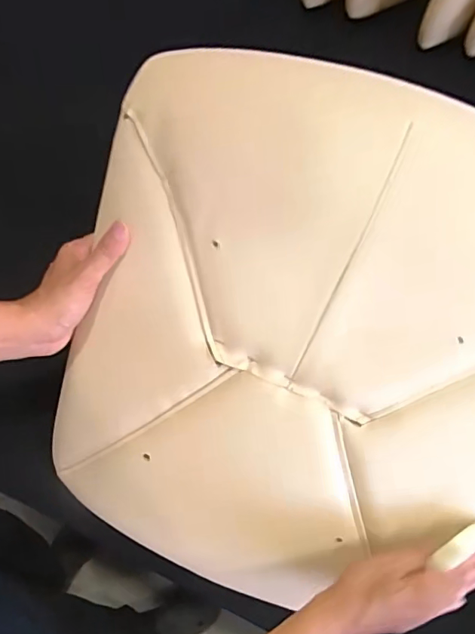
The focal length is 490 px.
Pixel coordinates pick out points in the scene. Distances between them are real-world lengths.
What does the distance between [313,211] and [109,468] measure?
330 mm

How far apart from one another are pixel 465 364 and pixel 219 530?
28.1 centimetres

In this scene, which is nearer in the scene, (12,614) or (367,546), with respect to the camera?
(367,546)

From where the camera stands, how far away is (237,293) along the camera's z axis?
1.488 feet

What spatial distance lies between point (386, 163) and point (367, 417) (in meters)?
0.204

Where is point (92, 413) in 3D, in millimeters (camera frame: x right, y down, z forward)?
(-164, 117, 525)

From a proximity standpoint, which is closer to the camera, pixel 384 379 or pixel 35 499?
pixel 384 379

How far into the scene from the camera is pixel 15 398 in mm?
609

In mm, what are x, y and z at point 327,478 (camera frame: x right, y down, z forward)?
(90, 171, 476)

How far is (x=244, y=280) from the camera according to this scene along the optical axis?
17.70 inches

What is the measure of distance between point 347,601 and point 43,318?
38.1cm

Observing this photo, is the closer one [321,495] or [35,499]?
[321,495]

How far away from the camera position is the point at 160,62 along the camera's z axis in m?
0.490

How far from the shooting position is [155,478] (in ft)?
1.602

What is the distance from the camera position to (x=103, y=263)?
1.525ft

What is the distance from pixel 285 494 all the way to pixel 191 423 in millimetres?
123

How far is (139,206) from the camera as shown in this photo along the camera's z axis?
495 mm

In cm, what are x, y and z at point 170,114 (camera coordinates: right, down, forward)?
(-6.1, -15.8, 46.9)

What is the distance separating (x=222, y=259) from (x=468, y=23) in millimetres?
631

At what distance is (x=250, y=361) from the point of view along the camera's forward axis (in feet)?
1.495

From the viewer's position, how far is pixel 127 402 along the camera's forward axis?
50.1cm
